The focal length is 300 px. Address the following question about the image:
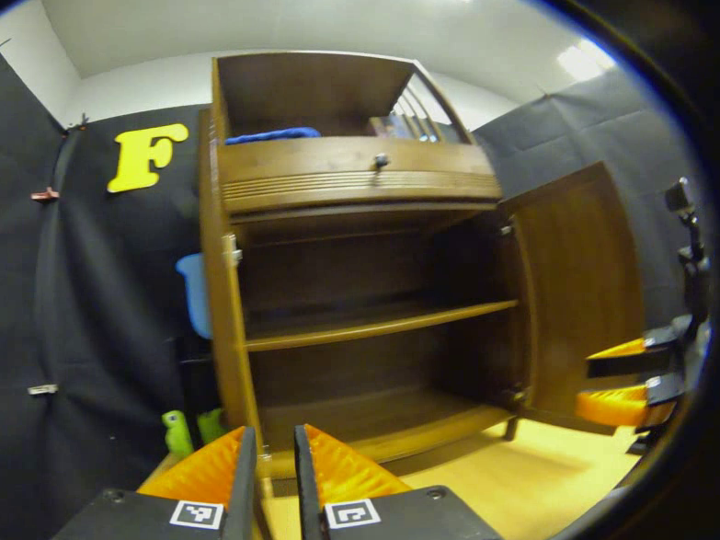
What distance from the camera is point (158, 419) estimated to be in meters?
0.637

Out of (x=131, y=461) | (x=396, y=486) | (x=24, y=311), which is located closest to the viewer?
(x=396, y=486)

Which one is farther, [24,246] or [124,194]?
[124,194]

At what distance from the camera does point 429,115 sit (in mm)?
738

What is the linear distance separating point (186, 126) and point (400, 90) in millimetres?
781

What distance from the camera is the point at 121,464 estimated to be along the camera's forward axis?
0.514 meters

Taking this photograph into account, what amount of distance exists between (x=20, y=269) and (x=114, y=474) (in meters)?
0.831

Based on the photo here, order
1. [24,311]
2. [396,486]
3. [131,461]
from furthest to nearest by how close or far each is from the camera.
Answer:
[131,461]
[24,311]
[396,486]

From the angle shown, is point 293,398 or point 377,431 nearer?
point 377,431

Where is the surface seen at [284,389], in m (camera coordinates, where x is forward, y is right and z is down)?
(0.739, -0.194, 0.380)

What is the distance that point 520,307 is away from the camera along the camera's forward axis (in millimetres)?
560

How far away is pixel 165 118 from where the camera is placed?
2.682 ft

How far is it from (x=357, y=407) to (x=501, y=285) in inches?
20.27

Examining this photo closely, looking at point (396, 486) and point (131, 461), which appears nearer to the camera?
point (396, 486)

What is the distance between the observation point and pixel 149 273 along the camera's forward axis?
0.704 metres

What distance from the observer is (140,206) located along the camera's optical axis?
0.714 meters

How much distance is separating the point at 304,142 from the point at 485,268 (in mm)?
504

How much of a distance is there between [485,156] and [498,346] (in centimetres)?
48.1

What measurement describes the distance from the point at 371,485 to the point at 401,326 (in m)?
0.385

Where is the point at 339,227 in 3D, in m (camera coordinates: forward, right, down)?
(0.610, -0.040, -0.100)

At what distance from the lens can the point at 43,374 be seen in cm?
39.8

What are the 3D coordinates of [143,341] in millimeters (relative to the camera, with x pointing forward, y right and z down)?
(660, -616, 238)

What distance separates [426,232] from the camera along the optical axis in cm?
83.2
